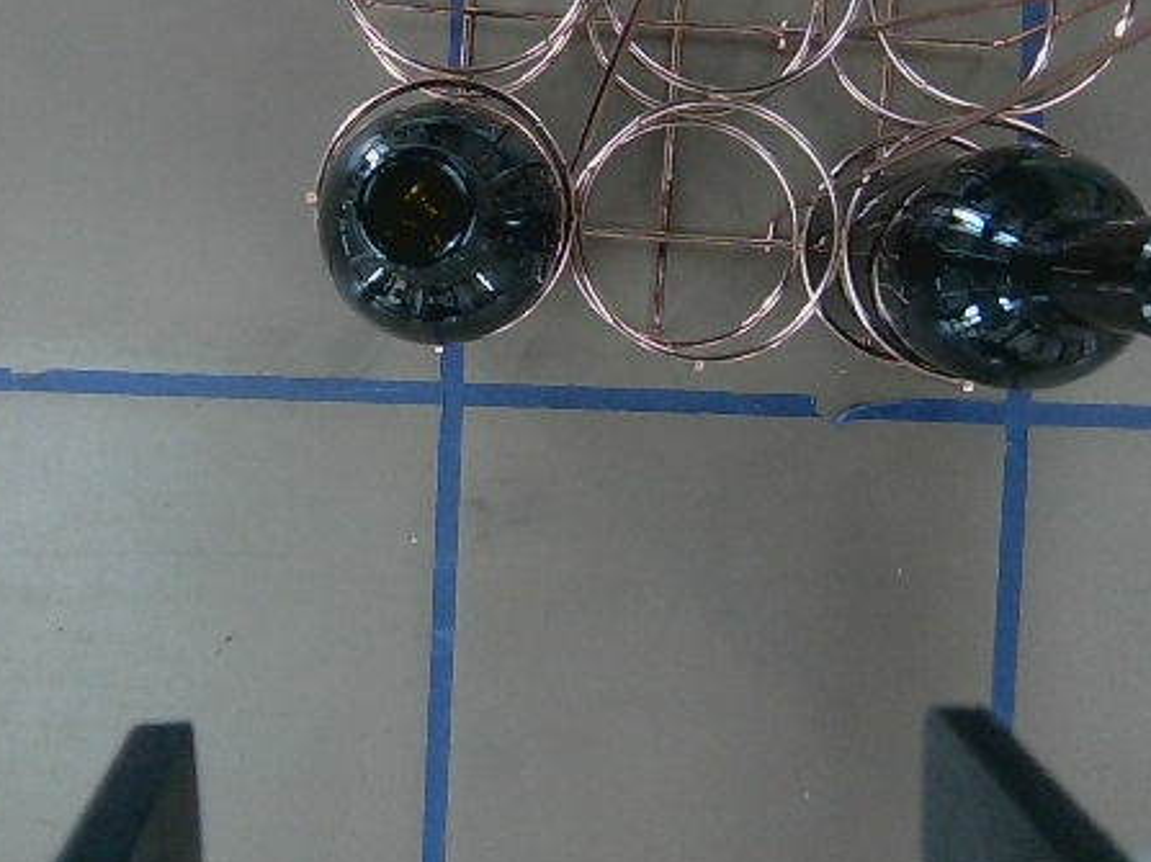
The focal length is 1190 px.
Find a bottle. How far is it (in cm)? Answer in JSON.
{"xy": [1005, 263], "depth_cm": 32.1}
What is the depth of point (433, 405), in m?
0.508
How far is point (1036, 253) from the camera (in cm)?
31.0
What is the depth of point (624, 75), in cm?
49.9
